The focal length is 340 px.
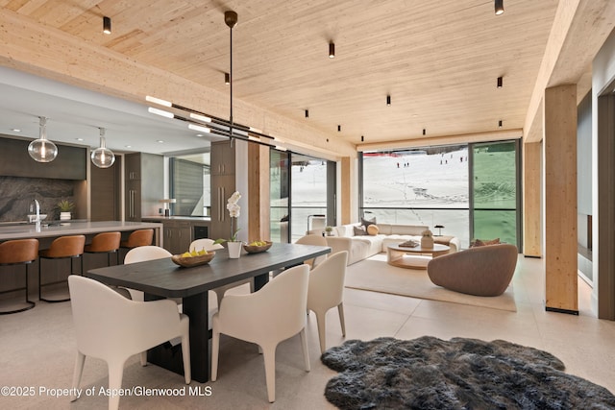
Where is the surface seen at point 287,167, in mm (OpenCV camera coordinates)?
(-450, -857, 7680)

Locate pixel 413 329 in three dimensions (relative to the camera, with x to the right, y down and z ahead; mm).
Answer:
(1013, 1192, 3205)

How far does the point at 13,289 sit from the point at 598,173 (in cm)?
691

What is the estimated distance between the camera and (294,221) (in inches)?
370

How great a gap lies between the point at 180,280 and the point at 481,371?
215 centimetres

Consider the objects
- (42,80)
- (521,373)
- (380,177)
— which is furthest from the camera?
(380,177)

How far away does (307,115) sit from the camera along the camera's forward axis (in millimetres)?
6160

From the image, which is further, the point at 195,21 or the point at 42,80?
the point at 42,80

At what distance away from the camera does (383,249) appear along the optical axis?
7.73 m

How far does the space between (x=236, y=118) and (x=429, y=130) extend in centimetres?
442

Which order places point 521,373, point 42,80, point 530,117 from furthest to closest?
point 530,117
point 42,80
point 521,373

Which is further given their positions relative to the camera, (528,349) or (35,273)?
(35,273)

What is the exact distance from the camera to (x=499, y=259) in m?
4.15

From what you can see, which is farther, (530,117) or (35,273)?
(530,117)

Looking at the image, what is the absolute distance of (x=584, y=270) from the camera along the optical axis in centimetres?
502

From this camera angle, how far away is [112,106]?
4355mm

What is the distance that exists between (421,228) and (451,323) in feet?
15.7

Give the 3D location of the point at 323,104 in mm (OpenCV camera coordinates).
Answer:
(260, -1657, 5516)

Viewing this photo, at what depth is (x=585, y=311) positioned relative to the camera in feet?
12.3

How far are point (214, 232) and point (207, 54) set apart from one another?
3.54 metres

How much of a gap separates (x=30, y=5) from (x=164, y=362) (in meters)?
3.02

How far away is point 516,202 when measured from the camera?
763 cm

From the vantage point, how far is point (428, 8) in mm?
2789
